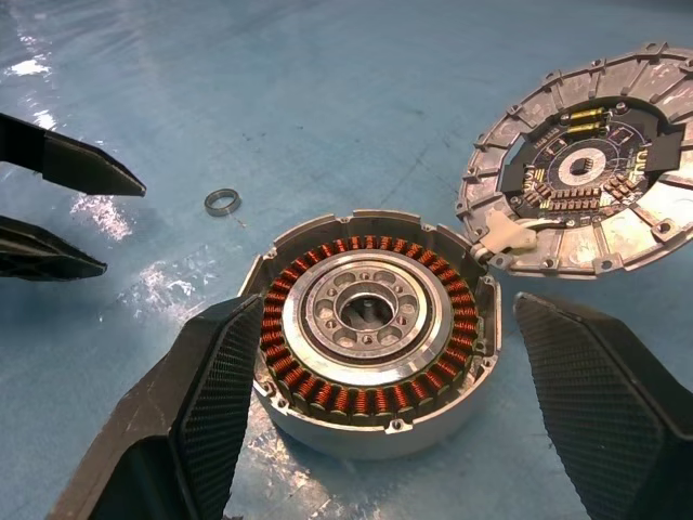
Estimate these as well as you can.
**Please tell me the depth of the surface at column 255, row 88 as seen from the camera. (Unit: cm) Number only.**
35.4

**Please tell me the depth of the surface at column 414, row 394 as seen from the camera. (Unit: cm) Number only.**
13.3

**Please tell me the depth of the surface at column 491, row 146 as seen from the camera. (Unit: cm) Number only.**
18.5

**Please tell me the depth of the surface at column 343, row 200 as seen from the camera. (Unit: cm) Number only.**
24.5

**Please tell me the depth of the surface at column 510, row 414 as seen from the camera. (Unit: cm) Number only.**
15.2

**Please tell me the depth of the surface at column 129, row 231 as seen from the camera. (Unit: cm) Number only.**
24.3

